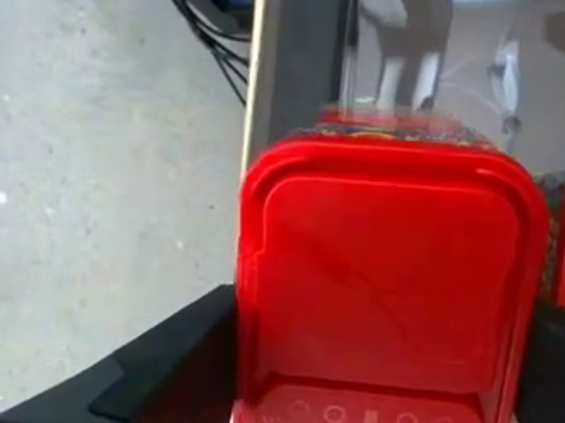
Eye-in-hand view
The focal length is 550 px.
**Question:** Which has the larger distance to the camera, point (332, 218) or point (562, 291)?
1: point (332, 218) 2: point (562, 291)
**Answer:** 2: point (562, 291)

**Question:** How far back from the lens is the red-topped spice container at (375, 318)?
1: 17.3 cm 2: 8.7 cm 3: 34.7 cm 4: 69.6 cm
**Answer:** 2: 8.7 cm

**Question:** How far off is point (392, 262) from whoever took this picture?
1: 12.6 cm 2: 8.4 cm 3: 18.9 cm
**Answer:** 2: 8.4 cm

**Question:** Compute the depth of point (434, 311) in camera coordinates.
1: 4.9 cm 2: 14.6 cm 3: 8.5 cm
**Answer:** 3: 8.5 cm

